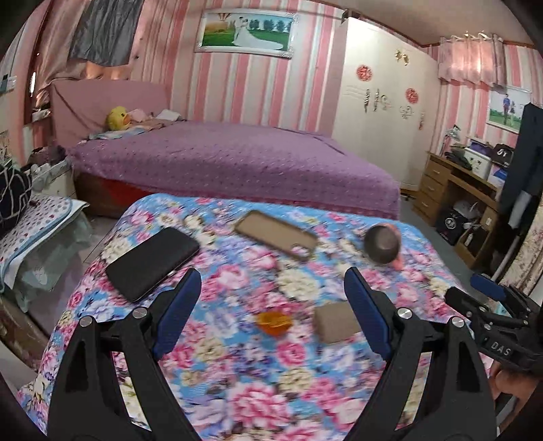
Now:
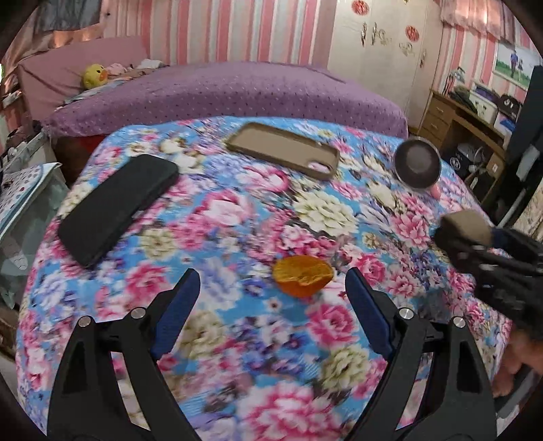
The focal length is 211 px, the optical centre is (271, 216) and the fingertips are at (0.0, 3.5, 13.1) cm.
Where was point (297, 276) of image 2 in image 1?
[271, 322]
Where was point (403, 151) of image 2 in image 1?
[370, 235]
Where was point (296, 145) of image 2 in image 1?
[285, 231]
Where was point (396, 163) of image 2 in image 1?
[365, 244]
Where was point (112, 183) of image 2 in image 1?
[149, 245]
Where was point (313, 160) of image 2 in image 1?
[296, 245]
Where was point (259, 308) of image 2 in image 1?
[247, 339]
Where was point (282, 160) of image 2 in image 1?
[273, 244]
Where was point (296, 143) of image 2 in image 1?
[285, 230]
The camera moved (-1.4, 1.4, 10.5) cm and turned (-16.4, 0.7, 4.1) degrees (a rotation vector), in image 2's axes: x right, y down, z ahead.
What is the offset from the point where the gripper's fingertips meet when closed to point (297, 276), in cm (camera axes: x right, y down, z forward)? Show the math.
Same point in image 1: (271, 322)
Lens distortion: small
Without the rotation = (271, 322) rotated by (16.4, -0.7, -4.1) degrees = (273, 254)
Shift in x = 273 - 297 = -24 px
Pixels from centre = 273 - 271 = 2 px
Depth = (focal length × move right - pixels from centre × move ahead) / shift = (211 × (-1.4) - 2 × 10.5) / (-24) = (-295.4 - 21) / (-24) = -316.4 / (-24) = 13.2 cm
Right of the camera ≈ 1.7 cm
Down from the camera ≈ 3.9 cm
Offset = (right, down, depth) - fingertips = (1.7, 3.9, 13.2) - (0.0, 3.5, 13.1) = (1.7, 0.4, 0.1) cm
Between the fingers? yes
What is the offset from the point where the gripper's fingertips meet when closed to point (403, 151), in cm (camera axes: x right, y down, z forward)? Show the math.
Same point in image 1: (370, 235)
Lens distortion: too large to triangulate
Estimated depth ≈ 25.4 cm
Right of the camera ≈ 19.5 cm
Down from the camera ≈ -9.6 cm
Offset = (right, down, depth) - fingertips = (19.5, -9.6, 25.4) - (0.0, 3.5, 13.1) = (19.5, -13.1, 12.3) cm
Between the fingers? no
